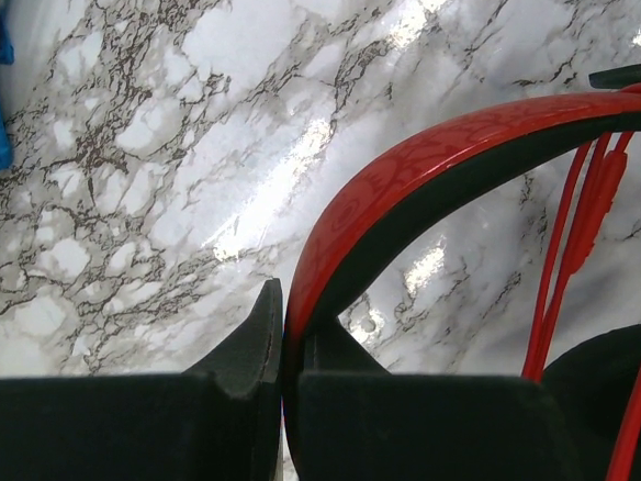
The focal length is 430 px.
**Question:** How big is the depth gap between the point at x=124, y=69 and the point at x=496, y=440?
**Answer:** 187 millimeters

**Question:** what is distance between the point at x=423, y=126 and the point at x=124, y=69
**Answer:** 153 millimeters

**Question:** Please give distance of the point at x=203, y=53 from the point at x=496, y=440.
**Answer:** 222 millimeters

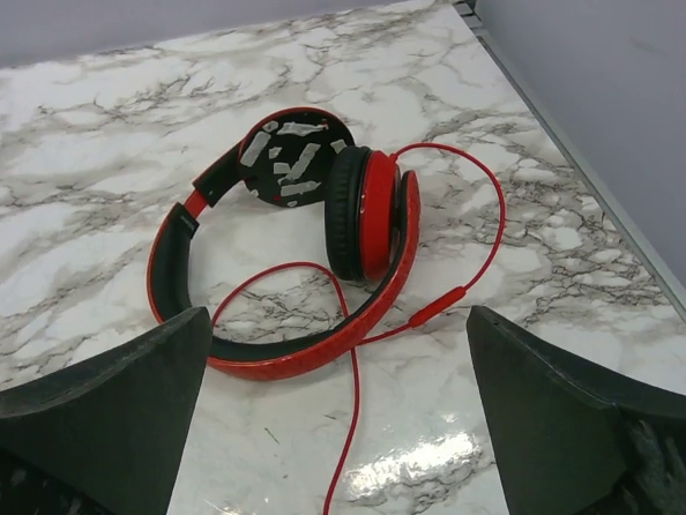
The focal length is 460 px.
**Question:** How big is the depth gap between the point at x=98, y=0 and the point at x=306, y=148?
**Answer:** 141 millimeters

**Question:** what is distance between the point at x=98, y=0 and the point at x=147, y=209
**Answer:** 259 millimeters

**Question:** Please give distance of the point at x=53, y=333 from the point at x=221, y=9.
**Answer:** 384 millimeters

